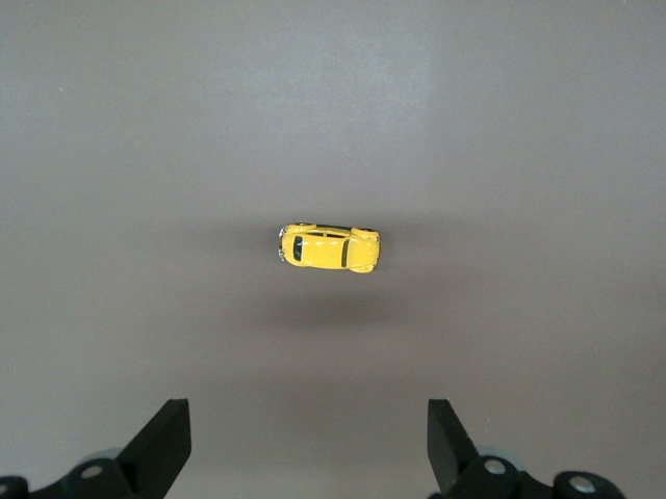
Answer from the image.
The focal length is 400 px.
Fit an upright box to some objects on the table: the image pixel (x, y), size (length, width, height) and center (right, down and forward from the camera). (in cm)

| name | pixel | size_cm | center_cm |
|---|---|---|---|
| yellow toy car | [302, 244] | [10.6, 4.6, 3.5] | [-0.4, -0.4, 43.4] |

